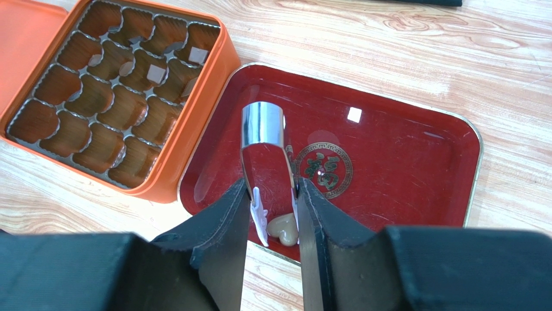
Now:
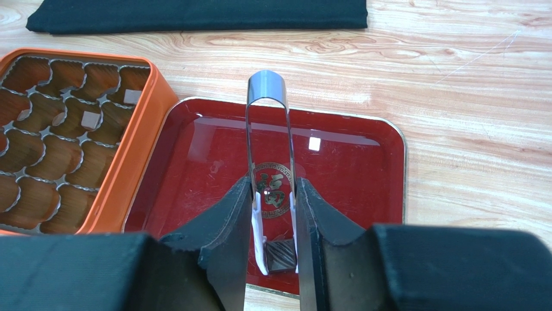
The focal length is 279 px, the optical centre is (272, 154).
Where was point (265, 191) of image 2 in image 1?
[319, 172]
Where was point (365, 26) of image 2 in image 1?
[459, 3]
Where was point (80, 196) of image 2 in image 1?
[141, 148]
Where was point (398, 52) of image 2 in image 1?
[493, 39]
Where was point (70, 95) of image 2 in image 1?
[139, 46]
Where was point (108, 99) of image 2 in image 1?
[174, 55]
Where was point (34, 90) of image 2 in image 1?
[106, 37]
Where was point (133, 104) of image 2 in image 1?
[197, 64]
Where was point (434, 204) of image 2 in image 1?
[498, 217]
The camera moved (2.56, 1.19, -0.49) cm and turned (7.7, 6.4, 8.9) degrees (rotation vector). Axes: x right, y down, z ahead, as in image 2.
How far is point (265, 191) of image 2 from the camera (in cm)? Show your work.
Same point in image 1: (319, 172)
Lens distortion: small
Corrected for the turn = (319, 172) rotated by (-7.7, -6.4, -8.9) degrees = (293, 204)
Disparity in x = 293 - 265 = 28 px
Pixels from centre = 293 - 272 = 21 px
Depth = (focal length * move right - pixels from centre * move ahead) / disparity = (279 * 2.56 - 21 * (-0.49)) / 28 = (714.24 - (-10.29)) / 28 = 724.53 / 28 = 25.9 cm
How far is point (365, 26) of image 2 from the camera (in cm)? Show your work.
Same point in image 1: (459, 3)
Lens distortion: small
Corrected for the turn = (459, 3) rotated by (-7.7, -6.4, -8.9) degrees = (388, 34)
Disparity in x = 388 - 365 = 23 px
Pixels from centre = 388 - 272 = 116 px
Depth = (focal length * move right - pixels from centre * move ahead) / disparity = (279 * 2.56 - 116 * (-0.49)) / 23 = (714.24 - (-56.84)) / 23 = 771.08 / 23 = 33.5 cm
